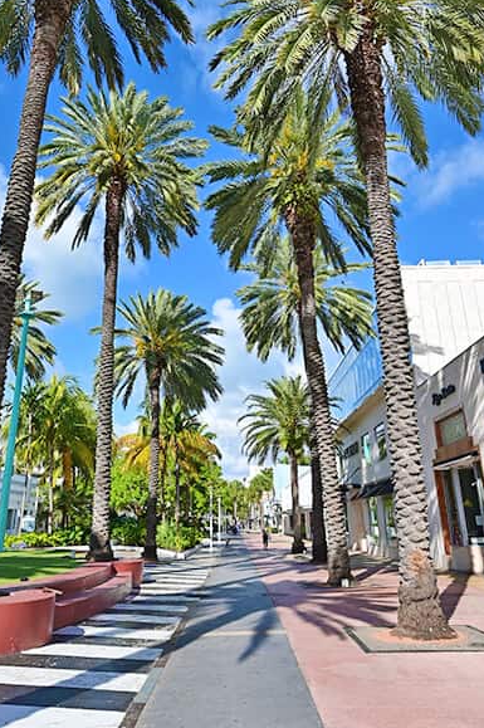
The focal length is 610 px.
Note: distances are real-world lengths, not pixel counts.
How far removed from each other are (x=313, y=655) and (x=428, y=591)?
2.24 meters

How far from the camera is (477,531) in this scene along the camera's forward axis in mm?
21485

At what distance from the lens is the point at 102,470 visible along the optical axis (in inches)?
742

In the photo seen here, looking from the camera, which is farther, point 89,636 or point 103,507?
point 103,507

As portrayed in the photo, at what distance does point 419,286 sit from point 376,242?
2030 cm

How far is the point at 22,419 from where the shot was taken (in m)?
40.8

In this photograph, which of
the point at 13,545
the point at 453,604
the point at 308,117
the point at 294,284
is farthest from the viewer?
the point at 13,545

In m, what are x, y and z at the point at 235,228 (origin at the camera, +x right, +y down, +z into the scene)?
(-0.23, -4.79, 21.01)

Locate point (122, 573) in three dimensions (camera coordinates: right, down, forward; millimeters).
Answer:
(-3299, 5636, 17447)

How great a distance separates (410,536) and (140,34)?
13002 millimetres

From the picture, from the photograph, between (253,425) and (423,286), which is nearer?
(423,286)

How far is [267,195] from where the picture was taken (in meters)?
20.4

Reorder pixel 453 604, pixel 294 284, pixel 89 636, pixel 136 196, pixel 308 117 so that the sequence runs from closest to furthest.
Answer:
pixel 89 636, pixel 453 604, pixel 308 117, pixel 136 196, pixel 294 284

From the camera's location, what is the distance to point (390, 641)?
1018 centimetres

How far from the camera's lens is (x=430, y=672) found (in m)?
8.44

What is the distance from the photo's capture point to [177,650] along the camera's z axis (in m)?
10.1

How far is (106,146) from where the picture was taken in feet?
65.3

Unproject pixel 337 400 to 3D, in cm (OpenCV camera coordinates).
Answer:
(690, 244, 4583)

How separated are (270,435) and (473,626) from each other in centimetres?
3168

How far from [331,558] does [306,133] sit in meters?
13.0

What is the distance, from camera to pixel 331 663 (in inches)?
357

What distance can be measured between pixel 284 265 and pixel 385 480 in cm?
1163

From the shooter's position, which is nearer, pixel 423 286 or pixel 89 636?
pixel 89 636
